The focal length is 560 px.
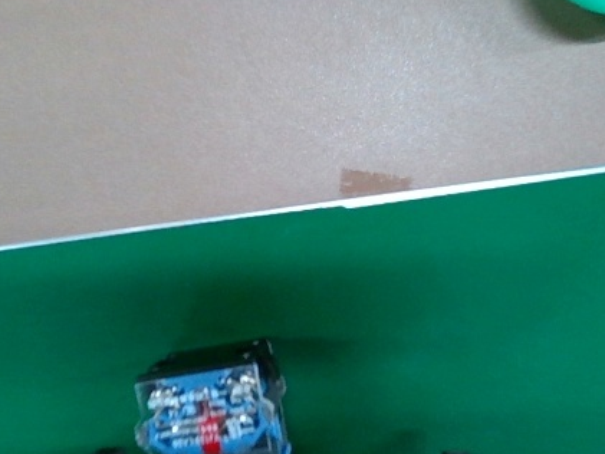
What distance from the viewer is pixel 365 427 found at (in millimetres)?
166

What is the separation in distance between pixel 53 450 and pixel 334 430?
0.089m

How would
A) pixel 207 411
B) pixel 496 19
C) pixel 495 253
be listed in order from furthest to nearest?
pixel 496 19 > pixel 495 253 > pixel 207 411

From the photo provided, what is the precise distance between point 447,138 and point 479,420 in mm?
116

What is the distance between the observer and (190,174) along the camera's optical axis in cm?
23.7

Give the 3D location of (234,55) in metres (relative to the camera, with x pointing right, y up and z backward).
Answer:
(-0.027, 0.070, -0.233)

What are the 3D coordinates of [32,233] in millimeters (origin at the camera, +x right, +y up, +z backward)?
(-115, -3, -242)

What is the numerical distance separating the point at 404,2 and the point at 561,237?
12.1 cm

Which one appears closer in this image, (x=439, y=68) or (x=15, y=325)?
(x=15, y=325)

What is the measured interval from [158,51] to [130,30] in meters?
0.014

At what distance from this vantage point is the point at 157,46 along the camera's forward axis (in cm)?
23.5

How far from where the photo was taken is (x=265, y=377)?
14.4cm

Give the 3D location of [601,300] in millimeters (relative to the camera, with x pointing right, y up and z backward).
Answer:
(89, -22, -160)

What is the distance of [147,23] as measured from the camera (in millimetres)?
235

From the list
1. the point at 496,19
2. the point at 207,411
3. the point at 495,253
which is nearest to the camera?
the point at 207,411

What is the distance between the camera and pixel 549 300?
0.161m

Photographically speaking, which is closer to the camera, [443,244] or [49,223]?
[443,244]

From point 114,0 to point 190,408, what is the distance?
17.5cm

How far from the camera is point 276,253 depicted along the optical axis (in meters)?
0.165

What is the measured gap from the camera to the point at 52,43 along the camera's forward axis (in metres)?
0.237

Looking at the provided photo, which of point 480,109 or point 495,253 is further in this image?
point 480,109

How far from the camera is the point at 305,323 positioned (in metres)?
0.166
